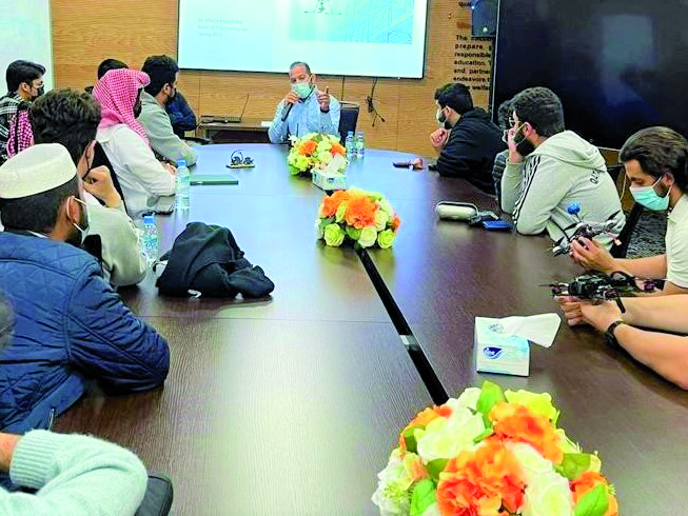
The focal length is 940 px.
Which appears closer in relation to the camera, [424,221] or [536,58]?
[424,221]

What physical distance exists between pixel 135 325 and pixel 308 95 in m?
4.75

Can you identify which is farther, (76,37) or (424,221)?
(76,37)

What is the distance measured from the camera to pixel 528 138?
422 cm

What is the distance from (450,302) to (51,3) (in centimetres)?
632

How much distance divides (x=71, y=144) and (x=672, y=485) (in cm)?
203

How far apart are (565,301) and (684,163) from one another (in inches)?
31.2

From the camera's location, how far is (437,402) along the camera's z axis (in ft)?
6.48

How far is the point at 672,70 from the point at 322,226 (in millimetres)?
4198

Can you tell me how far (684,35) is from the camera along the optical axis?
6.59 meters

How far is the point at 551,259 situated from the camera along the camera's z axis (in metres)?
3.30

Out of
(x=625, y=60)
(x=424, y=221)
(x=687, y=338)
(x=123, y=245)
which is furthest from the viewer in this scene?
(x=625, y=60)

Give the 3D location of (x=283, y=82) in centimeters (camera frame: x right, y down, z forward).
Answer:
(-52, -153, 821)

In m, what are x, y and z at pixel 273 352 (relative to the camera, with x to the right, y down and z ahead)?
(-0.17, 0.22, 2.24)

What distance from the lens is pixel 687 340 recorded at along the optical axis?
2.09m

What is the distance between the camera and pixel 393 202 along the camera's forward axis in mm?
4330

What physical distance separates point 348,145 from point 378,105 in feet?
7.91

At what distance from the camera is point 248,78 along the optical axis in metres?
8.20

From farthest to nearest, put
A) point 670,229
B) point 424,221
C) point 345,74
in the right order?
point 345,74
point 424,221
point 670,229

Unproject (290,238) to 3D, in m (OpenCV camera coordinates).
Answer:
(-0.20, -0.07, 3.47)

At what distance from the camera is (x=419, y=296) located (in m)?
2.74

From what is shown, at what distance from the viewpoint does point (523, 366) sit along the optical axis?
210cm

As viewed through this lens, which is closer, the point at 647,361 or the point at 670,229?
the point at 647,361
